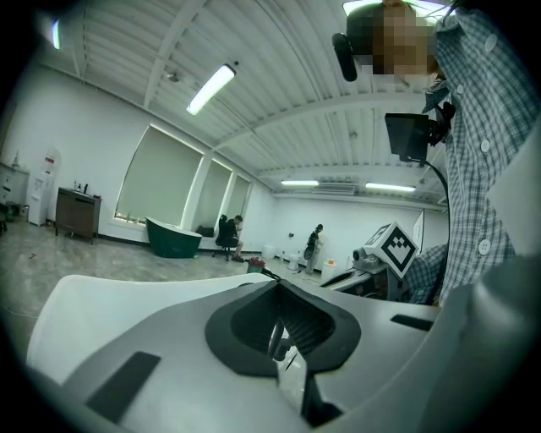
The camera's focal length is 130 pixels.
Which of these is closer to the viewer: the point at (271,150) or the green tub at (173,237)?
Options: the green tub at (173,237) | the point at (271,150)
the green tub at (173,237)
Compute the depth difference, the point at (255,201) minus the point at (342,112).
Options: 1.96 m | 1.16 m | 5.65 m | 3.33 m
3.33 m
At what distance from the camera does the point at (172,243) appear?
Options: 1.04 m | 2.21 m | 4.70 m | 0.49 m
2.21 m
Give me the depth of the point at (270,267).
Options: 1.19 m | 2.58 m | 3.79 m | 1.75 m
3.79 m
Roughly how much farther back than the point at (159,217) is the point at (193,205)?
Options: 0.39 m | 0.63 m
0.63 m
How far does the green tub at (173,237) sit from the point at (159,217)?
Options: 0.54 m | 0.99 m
0.99 m
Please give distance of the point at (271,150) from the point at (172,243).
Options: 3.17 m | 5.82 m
3.17 m
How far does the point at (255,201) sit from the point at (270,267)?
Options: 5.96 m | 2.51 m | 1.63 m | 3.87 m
2.51 m
